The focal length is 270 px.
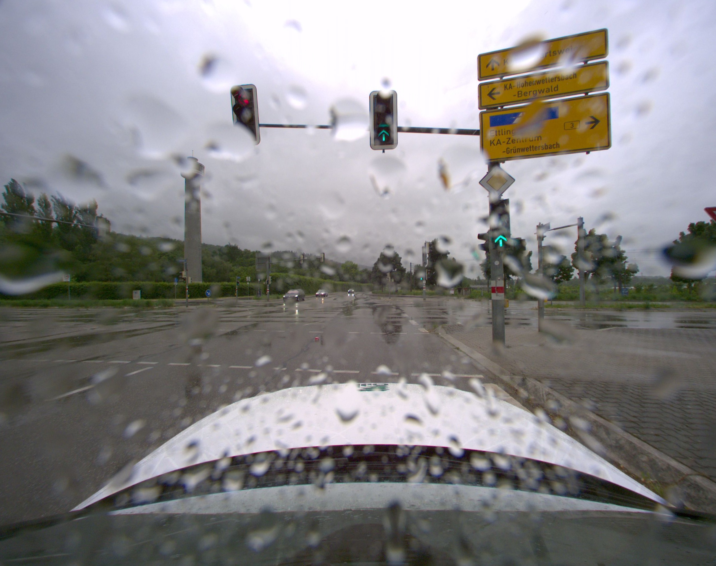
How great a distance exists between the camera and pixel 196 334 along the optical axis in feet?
29.5

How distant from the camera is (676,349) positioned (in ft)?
19.9

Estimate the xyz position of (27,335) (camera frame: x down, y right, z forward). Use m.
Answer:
(1.93, -12.03, 9.61)

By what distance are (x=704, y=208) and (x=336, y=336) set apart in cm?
894

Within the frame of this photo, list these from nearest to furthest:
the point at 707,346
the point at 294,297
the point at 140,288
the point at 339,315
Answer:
the point at 707,346
the point at 339,315
the point at 294,297
the point at 140,288

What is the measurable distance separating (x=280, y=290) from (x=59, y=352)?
42122mm

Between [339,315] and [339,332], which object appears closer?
[339,332]

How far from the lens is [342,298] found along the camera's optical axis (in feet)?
121

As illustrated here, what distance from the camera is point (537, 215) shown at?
6.27 metres

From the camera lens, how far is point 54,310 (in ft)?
84.6

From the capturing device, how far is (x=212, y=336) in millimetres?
8492

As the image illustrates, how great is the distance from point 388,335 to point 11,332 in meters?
14.9

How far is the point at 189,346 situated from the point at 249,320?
546 cm

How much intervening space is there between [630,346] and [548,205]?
12.8 feet

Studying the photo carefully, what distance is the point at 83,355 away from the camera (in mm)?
6436

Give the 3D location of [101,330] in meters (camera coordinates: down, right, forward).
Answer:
(1.92, -10.33, 10.59)

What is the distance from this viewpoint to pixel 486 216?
21.4 feet

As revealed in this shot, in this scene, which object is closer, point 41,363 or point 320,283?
point 41,363

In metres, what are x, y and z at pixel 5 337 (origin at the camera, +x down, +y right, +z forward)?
(1.93, -12.35, 9.25)

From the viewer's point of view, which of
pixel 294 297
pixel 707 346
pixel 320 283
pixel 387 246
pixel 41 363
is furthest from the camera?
pixel 320 283

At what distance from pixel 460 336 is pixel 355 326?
3975mm

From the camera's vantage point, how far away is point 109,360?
5.76 m

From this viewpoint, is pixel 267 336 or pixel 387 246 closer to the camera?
pixel 267 336
